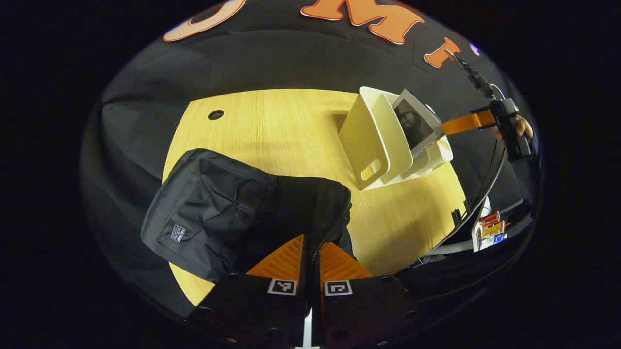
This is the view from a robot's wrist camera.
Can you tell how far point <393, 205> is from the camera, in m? It's 0.405 m away.
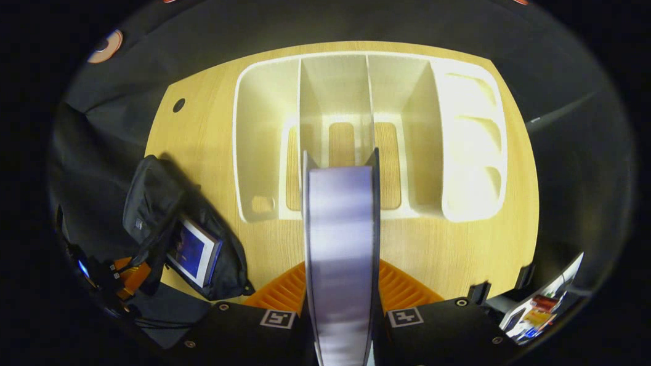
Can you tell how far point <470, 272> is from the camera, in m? It's 0.287 m away.
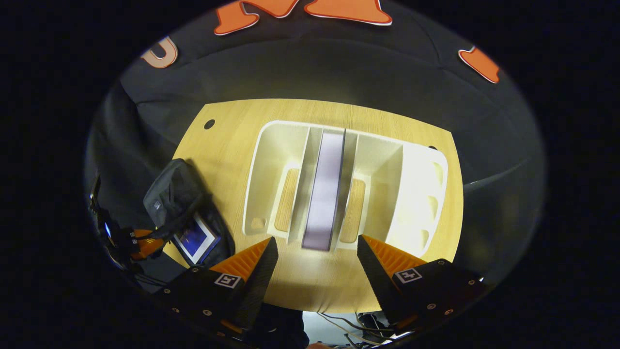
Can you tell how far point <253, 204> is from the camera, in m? It's 0.274 m away.
